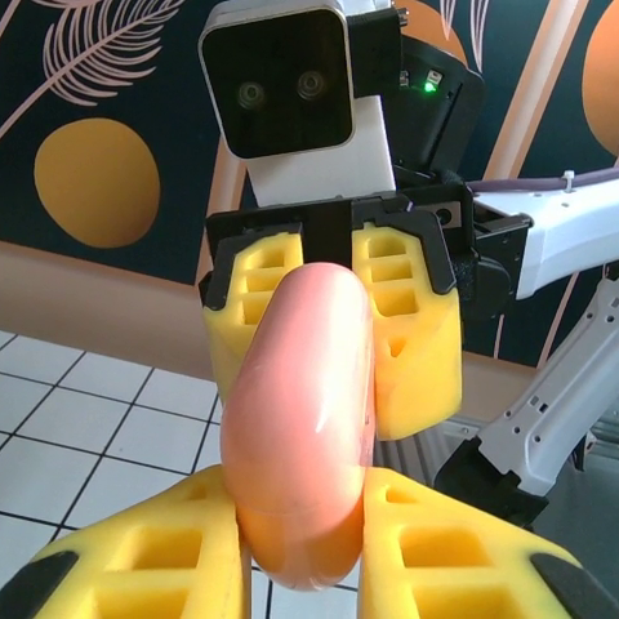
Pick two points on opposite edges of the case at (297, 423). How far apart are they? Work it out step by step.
Actual size ≈ 5.7 cm
Endpoints: (297, 267), (297, 588)
Size in the image = 588 − 267 = 321 px
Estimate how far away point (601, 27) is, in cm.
61.4
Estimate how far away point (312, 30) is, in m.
0.141
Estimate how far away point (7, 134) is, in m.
0.686
